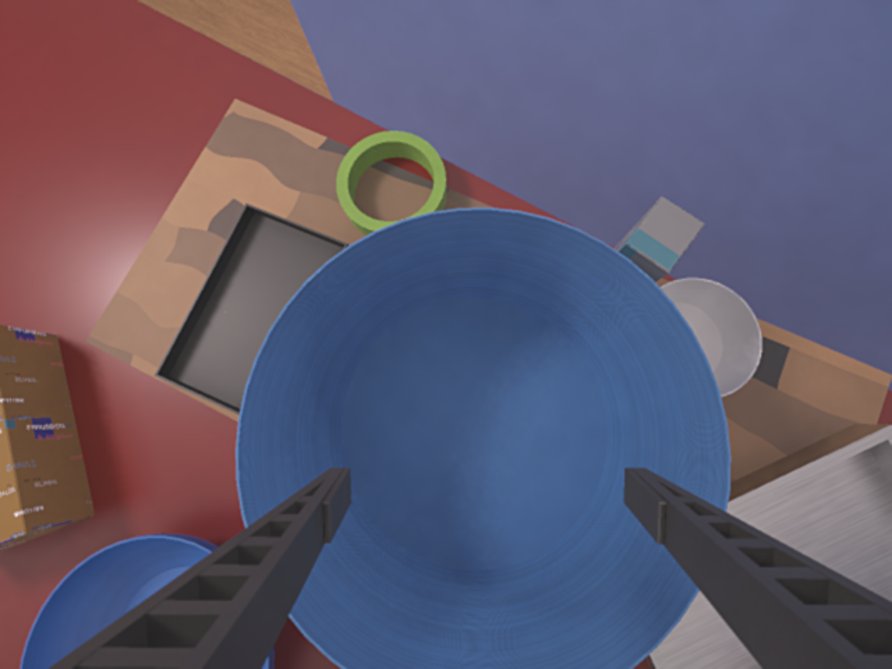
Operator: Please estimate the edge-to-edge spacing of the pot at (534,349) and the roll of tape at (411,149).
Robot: Roughly 55 mm.
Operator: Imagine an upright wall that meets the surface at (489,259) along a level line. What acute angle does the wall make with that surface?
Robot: Roughly 6°.
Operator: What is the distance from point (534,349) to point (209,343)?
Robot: Roughly 283 mm.
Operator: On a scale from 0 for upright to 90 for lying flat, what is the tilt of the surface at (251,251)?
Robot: Roughly 90°.
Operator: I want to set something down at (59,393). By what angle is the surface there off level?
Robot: Roughly 90°.
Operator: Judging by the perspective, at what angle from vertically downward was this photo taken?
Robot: Roughly 10°.
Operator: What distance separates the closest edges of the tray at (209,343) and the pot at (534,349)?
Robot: Roughly 44 mm.
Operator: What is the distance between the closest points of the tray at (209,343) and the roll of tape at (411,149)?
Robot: Roughly 18 mm.
